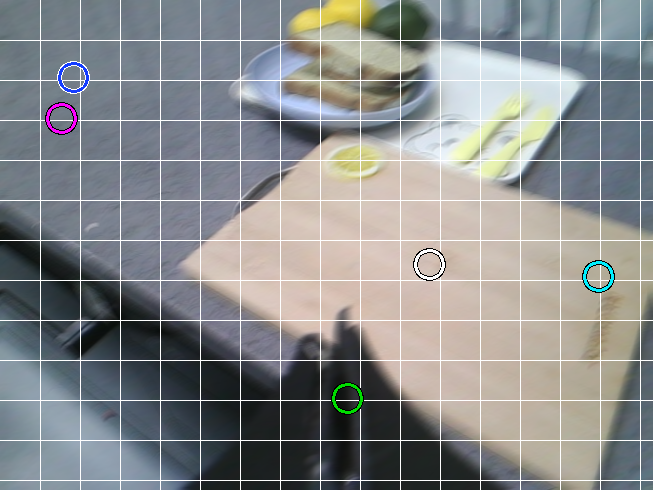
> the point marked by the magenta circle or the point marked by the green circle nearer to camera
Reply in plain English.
The point marked by the green circle, by the look of it.
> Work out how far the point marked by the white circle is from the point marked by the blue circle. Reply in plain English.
About 0.590 m, straight-line.
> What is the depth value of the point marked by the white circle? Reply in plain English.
0.408 m, roughly.
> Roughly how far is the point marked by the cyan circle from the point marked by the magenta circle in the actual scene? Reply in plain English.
0.618 m
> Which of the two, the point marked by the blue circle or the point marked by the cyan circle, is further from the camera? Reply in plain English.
My answer is the point marked by the blue circle.
